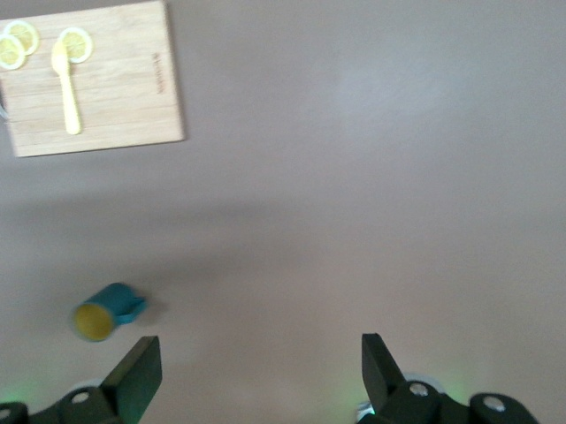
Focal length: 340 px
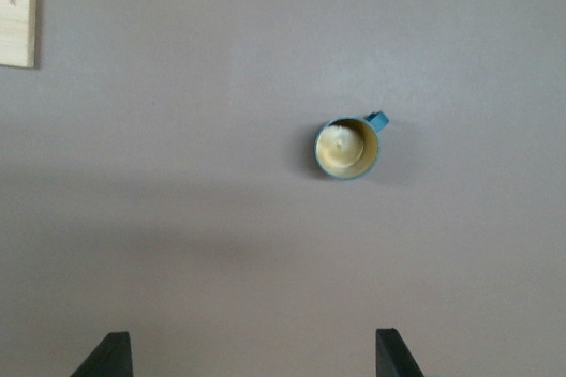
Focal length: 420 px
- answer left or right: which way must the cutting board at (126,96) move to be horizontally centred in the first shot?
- Right.
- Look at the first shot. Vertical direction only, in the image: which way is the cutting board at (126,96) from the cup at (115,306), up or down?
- Up.
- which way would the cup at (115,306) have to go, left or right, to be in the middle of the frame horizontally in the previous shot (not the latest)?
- Right.
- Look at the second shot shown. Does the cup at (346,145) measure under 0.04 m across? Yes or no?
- No.
